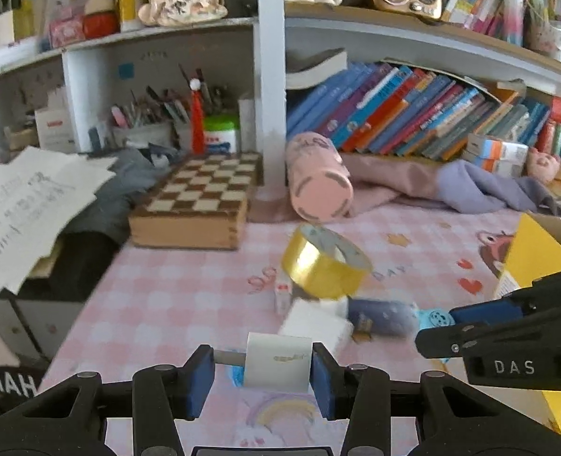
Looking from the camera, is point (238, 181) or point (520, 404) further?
point (238, 181)

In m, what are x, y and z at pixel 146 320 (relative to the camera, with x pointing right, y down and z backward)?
(-0.138, 0.093, -0.334)

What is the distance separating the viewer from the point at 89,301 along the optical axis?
35.5cm

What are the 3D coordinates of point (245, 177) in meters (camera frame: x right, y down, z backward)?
(-0.055, -0.079, -0.549)

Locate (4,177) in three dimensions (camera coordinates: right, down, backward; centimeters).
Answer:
(-52.1, -11.4, -51.6)

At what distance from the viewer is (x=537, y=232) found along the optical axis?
0.286m

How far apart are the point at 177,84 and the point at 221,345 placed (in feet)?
2.338

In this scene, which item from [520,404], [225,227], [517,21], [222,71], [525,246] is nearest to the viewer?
[520,404]

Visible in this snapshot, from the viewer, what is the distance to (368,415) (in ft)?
0.233

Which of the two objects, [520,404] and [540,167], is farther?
[540,167]

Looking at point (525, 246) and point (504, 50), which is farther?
point (504, 50)

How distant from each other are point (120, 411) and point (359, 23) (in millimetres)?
737

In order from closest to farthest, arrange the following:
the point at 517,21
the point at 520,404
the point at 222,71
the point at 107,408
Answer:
the point at 107,408
the point at 520,404
the point at 517,21
the point at 222,71

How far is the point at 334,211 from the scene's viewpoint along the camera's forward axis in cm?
50.4

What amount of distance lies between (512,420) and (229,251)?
40.7 cm

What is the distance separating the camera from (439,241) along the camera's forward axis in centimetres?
48.2

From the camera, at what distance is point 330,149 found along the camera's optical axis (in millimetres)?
544

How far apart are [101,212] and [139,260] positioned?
10.0cm

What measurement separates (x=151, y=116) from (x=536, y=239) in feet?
2.454

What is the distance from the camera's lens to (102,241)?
441 millimetres

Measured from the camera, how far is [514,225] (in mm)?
549

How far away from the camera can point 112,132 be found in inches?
29.26

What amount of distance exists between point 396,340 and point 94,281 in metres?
0.366
